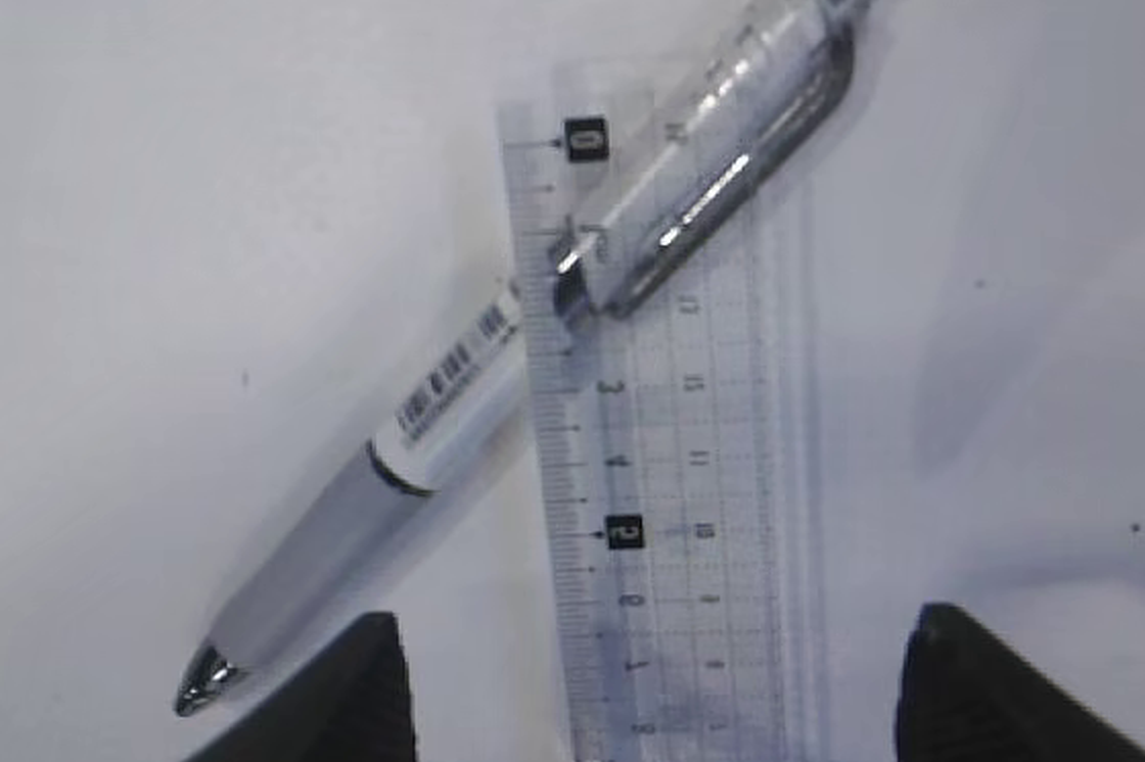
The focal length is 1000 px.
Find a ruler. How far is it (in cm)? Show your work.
Pixel: (651, 399)
Edge pixels: (551, 540), (782, 514)
Size in the image = √((782 − 551)² + (540 − 514)²) = 232 px
Physical size ≈ 3.3 cm
Depth = focal length × physical size ÷ size in the image = 1000 × 3.3 ÷ 232 = 14.2 cm
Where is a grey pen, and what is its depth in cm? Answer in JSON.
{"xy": [780, 72], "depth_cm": 11.8}
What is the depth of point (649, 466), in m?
0.134
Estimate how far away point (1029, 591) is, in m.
0.145
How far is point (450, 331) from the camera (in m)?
0.139
